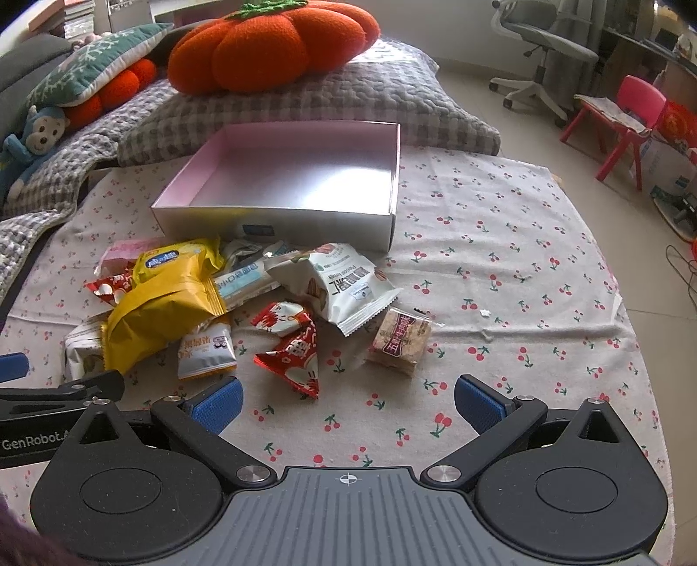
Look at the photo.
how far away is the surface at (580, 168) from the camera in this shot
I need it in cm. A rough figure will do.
104 cm
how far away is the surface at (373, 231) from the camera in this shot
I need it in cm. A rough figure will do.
29 cm
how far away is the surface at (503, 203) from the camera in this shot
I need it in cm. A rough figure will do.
36 cm
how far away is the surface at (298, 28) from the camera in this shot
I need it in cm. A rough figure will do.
34 cm
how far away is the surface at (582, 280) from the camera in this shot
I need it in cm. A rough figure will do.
29 cm
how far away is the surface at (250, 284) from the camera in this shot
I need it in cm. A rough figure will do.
26 cm
